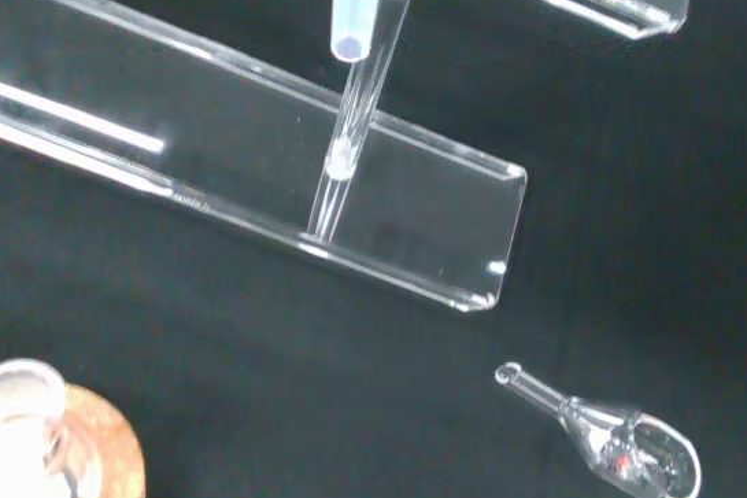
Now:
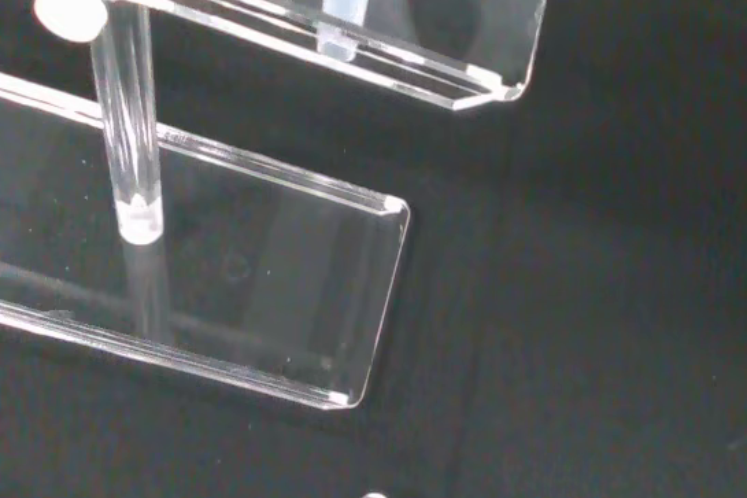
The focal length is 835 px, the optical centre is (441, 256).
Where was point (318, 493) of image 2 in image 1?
[466, 361]
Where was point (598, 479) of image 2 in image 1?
[669, 377]
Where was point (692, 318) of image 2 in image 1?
[739, 275]
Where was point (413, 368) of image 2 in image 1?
[530, 286]
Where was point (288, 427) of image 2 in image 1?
[443, 315]
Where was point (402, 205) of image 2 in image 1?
[521, 172]
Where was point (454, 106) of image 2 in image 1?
[635, 35]
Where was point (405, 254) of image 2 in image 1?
[521, 207]
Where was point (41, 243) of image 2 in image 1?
[268, 173]
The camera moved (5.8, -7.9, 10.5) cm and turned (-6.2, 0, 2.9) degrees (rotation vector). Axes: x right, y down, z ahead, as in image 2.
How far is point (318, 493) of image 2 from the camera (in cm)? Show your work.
Match in image 1: (466, 361)
Lens distortion: small
Without the rotation = (466, 361) rotated by (6.2, 0, -2.9) degrees = (469, 269)
Parallax in y = 269 − 493 = -224 px
Pixels from centre = 269 − 256 = 13 px
Depth = (focal length × move down − pixels from centre × move ahead) / parallax = (835 × (-7.9) − 13 × 10.5) / (-224) = (-6596.5 − 136.5) / (-224) = -6733 / (-224) = 30.1 cm
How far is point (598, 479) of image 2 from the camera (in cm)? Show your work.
Match in image 1: (669, 377)
Lens distortion: small
Without the rotation = (669, 377) rotated by (6.2, 0, -2.9) degrees = (670, 274)
Parallax in y = 274 − 479 = -205 px
Pixels from centre = 274 − 256 = 18 px
Depth = (focal length × move down − pixels from centre × move ahead) / parallax = (835 × (-7.9) − 18 × 10.5) / (-205) = (-6596.5 − 189) / (-205) = -6785.5 / (-205) = 33.1 cm
